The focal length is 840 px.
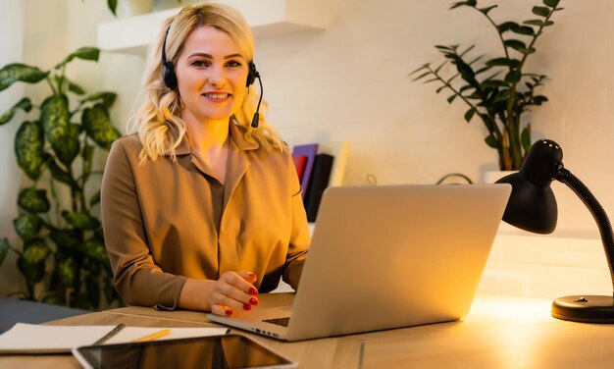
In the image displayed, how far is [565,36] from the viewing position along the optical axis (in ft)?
9.34

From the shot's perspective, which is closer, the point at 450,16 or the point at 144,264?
the point at 144,264

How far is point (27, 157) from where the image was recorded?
4199 mm

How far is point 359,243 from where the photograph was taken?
52.9 inches

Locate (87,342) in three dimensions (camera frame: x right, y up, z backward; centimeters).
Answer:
(-34, -25, -130)

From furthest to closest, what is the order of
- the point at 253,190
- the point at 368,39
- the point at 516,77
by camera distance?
the point at 368,39 → the point at 516,77 → the point at 253,190

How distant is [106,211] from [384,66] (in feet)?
5.51

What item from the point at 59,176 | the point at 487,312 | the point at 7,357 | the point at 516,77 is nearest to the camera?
the point at 7,357

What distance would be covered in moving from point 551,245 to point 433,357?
1.50 metres

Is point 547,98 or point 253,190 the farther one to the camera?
point 547,98

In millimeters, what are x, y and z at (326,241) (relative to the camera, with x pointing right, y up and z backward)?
(30, -89, -1302)

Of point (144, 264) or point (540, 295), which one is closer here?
point (144, 264)

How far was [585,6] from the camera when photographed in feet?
9.21

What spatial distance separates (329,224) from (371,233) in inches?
3.6

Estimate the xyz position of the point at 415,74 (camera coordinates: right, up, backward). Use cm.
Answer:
(42, 42, -322)

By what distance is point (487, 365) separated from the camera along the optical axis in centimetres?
126

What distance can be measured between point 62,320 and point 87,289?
2943 millimetres

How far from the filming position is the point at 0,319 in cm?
339

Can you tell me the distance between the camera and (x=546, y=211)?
1664mm

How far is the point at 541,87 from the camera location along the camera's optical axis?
114 inches

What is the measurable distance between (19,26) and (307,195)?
195cm

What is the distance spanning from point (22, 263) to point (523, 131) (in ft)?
8.65

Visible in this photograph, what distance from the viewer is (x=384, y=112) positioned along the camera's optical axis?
11.0 feet
